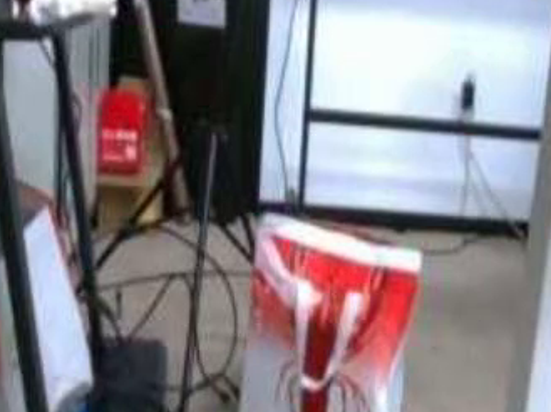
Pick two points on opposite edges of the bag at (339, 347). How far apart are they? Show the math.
Physical size ≈ 27.1 cm
Edge pixels: (249, 337), (402, 354)
Apparent size = √((402 - 249)² + (354 - 337)²) = 154 px
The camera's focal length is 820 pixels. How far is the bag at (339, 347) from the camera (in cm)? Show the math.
Distance from the camera = focal length × physical size / apparent size = 820 × 27.1 / 154 = 144.3 cm
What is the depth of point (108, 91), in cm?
277.4
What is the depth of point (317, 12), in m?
2.824
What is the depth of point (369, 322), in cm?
139.8
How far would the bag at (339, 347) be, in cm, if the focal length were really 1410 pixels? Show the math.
Distance from the camera = focal length × physical size / apparent size = 1410 × 27.1 / 154 = 248.1 cm
